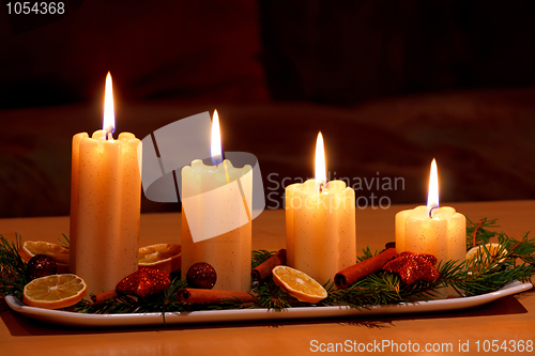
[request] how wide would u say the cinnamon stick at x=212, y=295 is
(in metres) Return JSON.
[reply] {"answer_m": 0.010}
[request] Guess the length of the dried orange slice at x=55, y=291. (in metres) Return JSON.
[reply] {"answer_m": 0.053}
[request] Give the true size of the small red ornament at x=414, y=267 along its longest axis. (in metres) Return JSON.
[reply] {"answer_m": 0.046}
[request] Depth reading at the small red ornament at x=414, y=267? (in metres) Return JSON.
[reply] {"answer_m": 0.815}
